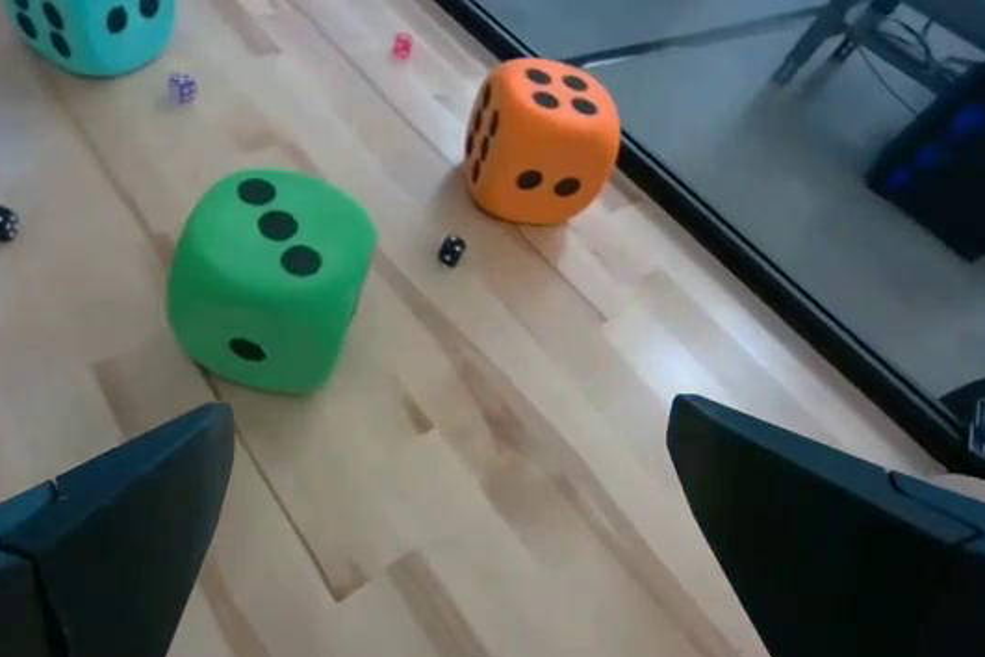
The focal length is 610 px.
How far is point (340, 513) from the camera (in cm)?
27.7
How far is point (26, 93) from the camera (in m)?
0.387
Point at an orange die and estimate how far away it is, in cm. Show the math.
Location: (546, 127)
Edge pixels: (525, 221), (560, 63)
Span in the image = √((560 - 525)² + (221 - 63)²) = 162 px
Physical span ≈ 10.3 cm
Distance from the camera = focal length · physical span / span in the image = 610 · 10.3 / 162 = 38.8 cm
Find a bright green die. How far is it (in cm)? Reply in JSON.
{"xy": [277, 238], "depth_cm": 25.8}
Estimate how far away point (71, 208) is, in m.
0.341
